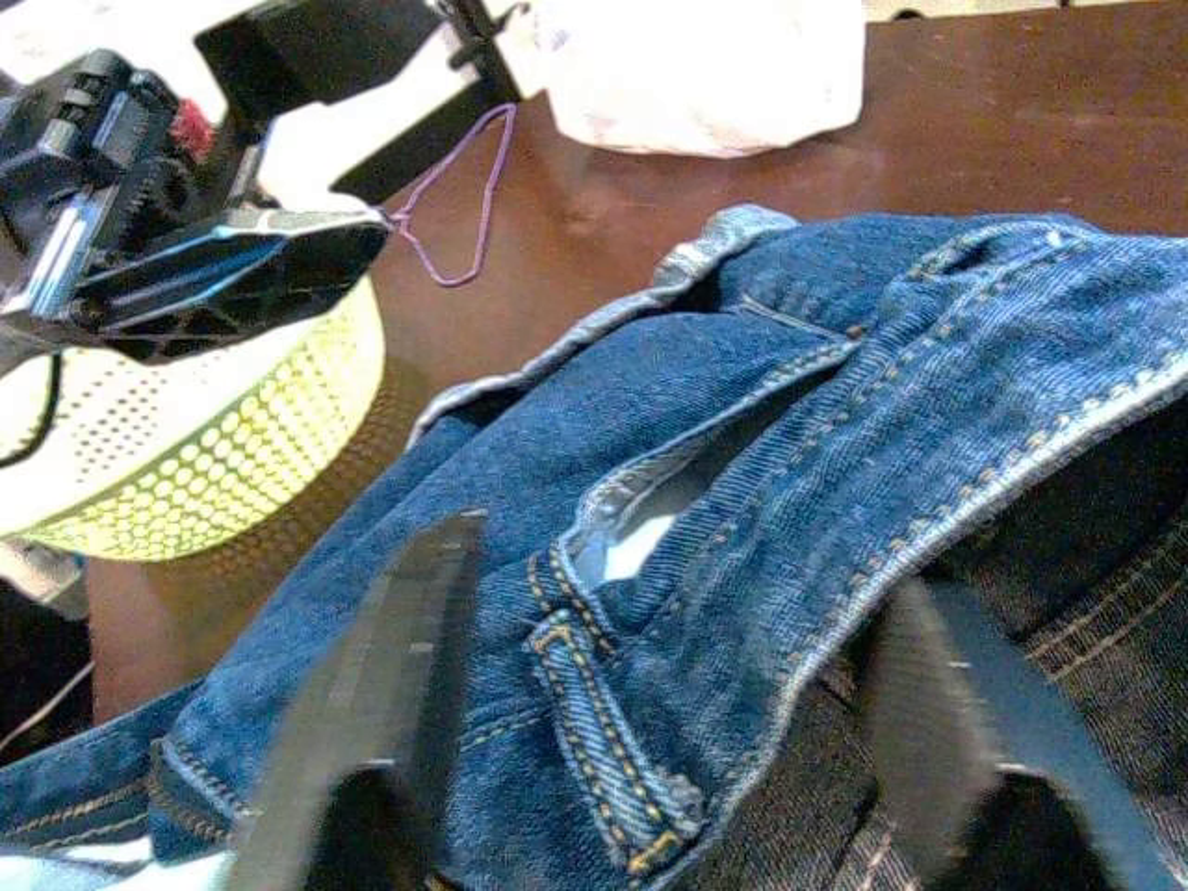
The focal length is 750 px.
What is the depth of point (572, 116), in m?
0.578
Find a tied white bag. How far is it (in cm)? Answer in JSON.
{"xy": [719, 78], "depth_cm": 46.0}
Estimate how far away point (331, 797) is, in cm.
6.2
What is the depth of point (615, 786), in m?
0.098
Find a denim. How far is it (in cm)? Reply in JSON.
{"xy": [864, 381], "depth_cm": 10.6}
